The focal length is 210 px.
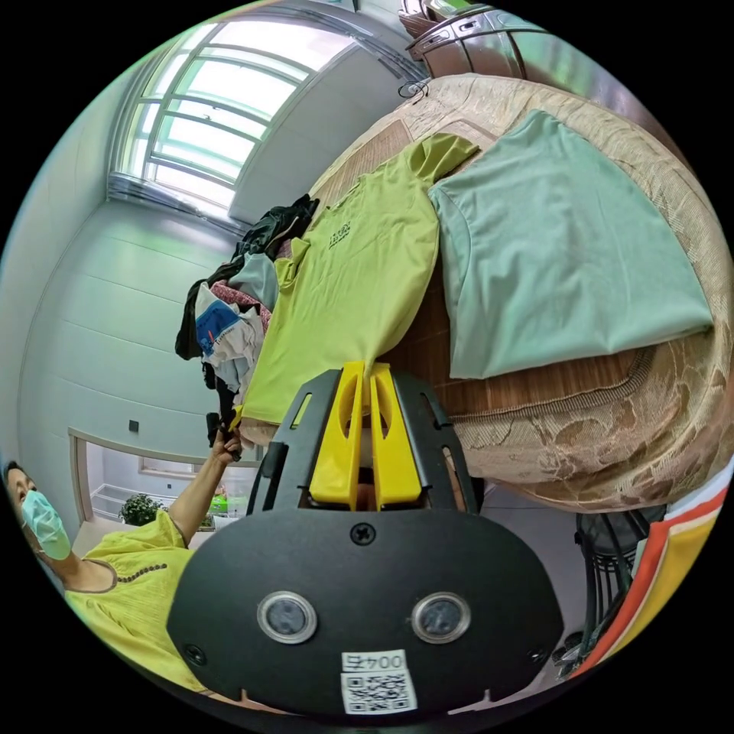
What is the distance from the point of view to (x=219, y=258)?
2.211 m

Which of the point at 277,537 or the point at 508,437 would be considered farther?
the point at 508,437

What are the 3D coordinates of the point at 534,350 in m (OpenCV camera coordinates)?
(0.158, -0.021, 0.162)

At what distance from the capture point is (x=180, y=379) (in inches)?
71.32

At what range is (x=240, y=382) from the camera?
40.43 inches

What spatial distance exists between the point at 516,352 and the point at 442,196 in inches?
11.89

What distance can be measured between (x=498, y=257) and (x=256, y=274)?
0.982 metres

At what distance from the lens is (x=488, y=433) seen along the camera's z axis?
0.659 feet

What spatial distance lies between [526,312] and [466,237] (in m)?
0.145

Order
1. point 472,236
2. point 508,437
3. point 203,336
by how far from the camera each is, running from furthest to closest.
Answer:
point 203,336
point 472,236
point 508,437

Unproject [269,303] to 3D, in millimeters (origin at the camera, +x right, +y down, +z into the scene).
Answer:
(-425, -309, 855)

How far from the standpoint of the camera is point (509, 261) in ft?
0.631

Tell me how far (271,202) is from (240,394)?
7.868 feet

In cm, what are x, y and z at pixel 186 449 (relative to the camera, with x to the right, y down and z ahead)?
(-196.4, 82.9, 175.8)

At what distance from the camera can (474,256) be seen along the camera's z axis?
0.738 ft

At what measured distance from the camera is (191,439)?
5.950 feet

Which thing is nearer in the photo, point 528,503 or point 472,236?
point 472,236

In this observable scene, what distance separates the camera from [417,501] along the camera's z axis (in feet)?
0.199

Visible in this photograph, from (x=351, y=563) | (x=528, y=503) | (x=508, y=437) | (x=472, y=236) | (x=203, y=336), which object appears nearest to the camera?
(x=351, y=563)

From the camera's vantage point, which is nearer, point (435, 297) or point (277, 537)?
point (277, 537)

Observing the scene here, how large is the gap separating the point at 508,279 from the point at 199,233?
350.1 cm

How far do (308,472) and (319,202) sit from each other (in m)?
1.365

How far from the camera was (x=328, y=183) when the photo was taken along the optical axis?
99.1cm
